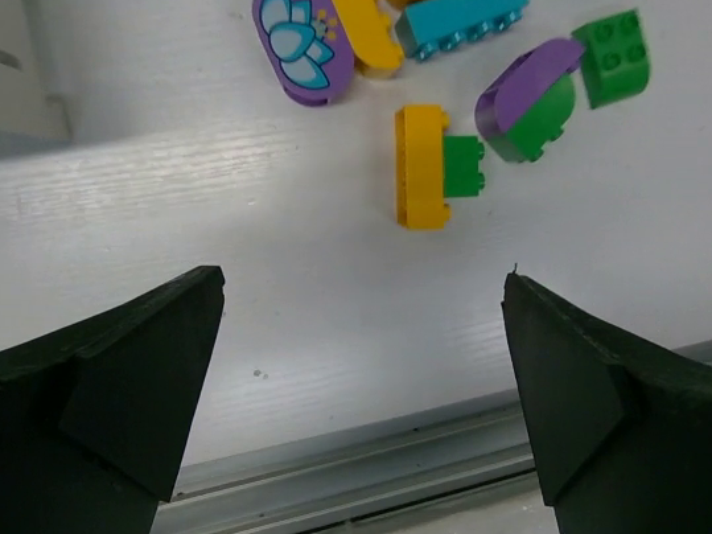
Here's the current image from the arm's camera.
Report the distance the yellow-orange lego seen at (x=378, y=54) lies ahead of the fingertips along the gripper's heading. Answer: 144 millimeters
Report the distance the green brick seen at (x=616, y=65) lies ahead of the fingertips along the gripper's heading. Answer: 168 millimeters
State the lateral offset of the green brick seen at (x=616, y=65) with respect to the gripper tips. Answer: 135 millimeters to the right
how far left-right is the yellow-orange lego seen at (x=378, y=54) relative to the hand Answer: 4 millimeters to the right
